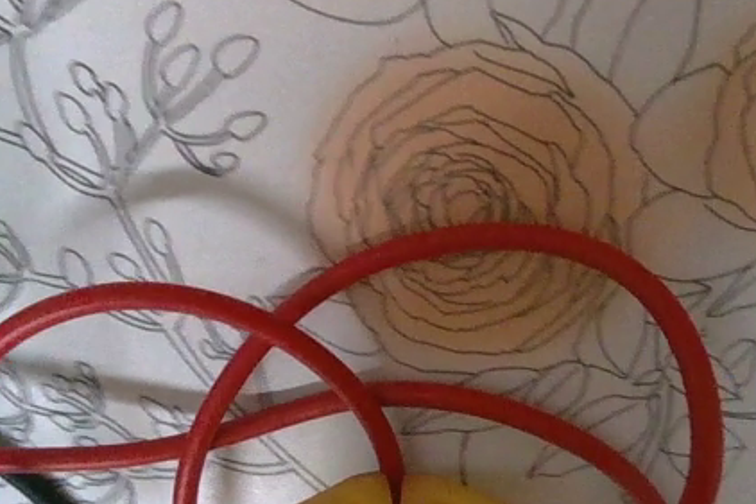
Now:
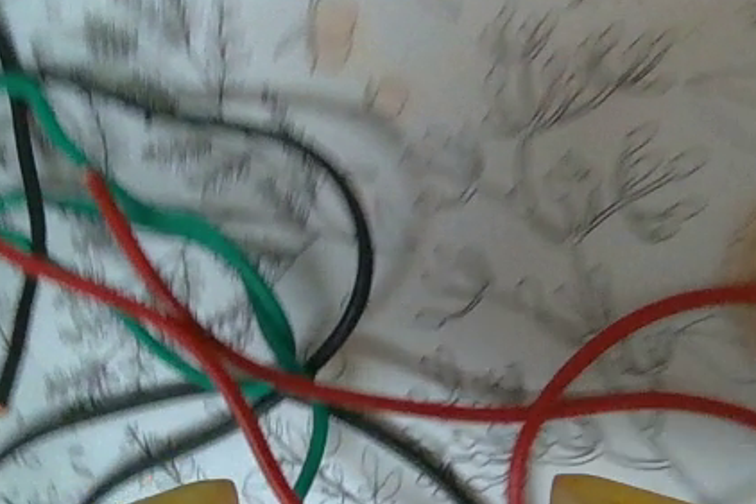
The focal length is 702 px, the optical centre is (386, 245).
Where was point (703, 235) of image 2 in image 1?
[275, 159]
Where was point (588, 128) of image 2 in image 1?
[94, 17]
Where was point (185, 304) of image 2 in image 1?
out of view
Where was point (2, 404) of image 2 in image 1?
out of view
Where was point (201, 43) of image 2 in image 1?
out of view
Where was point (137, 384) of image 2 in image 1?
out of view
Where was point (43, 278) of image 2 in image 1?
out of view
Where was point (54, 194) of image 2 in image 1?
out of view
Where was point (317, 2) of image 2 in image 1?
out of view
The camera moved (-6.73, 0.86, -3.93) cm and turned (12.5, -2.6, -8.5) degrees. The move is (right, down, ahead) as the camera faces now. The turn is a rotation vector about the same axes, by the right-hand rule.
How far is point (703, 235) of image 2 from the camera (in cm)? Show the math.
In image 1: (275, 159)
Lens distortion: small
With the camera's turn undone = (275, 159) rotated by (-12.5, 2.6, 8.5) degrees = (310, 299)
Shift in x = 310 − 703 = -393 px
Pixels from centre = 310 − 386 = -76 px
Depth = (focal length × move right − pixels from centre × move ahead) / shift = (702 × (-6.73) − (-76) × (-3.93)) / (-393) = (-4724.46 − 298.68) / (-393) = -5023.14 / (-393) = 12.8 cm
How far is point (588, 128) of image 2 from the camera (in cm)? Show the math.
In image 1: (94, 17)
Lens distortion: small
With the camera's turn undone = (94, 17) rotated by (-12.5, 2.6, 8.5) degrees = (167, 144)
Shift in x = 167 − 588 = -421 px
Pixels from centre = 167 − 386 = -219 px
Depth = (focal length × move right − pixels from centre × move ahead) / shift = (702 × (-6.73) − (-219) × (-3.93)) / (-421) = (-4724.46 − 860.67) / (-421) = -5585.13 / (-421) = 13.3 cm
